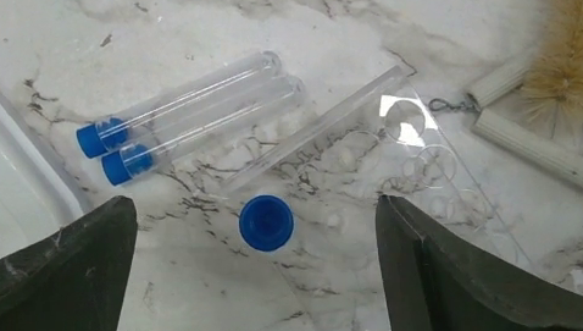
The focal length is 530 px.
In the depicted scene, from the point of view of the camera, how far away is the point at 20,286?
84 millimetres

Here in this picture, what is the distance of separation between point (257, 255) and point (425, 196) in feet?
0.237

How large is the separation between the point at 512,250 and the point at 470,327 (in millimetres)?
149

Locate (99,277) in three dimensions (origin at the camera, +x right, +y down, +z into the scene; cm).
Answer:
(-4.2, 2.5, 11.6)

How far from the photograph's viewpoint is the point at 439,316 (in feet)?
0.320

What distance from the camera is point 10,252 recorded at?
7.80 inches

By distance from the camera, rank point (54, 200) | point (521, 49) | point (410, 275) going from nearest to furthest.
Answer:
1. point (410, 275)
2. point (54, 200)
3. point (521, 49)

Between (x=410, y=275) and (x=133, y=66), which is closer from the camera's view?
(x=410, y=275)

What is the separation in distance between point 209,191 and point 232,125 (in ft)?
0.093

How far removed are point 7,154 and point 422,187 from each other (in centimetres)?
16.2

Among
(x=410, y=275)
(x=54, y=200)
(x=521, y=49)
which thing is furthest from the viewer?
(x=521, y=49)

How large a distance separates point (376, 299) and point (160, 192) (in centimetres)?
9.7

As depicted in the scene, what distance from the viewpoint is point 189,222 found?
0.699 ft

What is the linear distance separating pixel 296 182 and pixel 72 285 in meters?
0.123

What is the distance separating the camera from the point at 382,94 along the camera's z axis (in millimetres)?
218

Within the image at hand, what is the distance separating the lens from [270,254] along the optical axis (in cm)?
21.4

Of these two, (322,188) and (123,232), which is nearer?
(123,232)

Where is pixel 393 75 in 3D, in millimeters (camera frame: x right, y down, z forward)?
(42, -38, 218)

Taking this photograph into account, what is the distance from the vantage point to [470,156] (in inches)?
8.60

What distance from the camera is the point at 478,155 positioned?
219 mm

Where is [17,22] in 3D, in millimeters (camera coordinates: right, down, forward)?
(-113, -59, 212)

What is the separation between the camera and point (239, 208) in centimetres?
21.4

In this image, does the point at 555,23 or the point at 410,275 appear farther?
the point at 555,23
